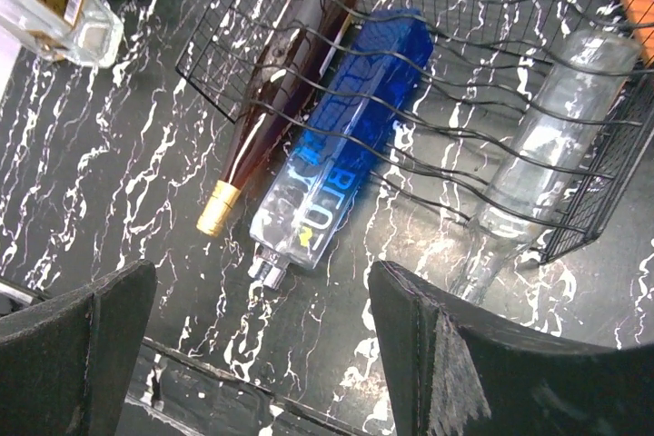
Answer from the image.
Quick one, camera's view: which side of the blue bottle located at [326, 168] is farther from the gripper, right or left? right
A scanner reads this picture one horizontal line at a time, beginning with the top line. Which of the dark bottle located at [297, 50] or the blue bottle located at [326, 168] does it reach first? the dark bottle
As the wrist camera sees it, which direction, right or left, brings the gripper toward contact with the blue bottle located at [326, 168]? right
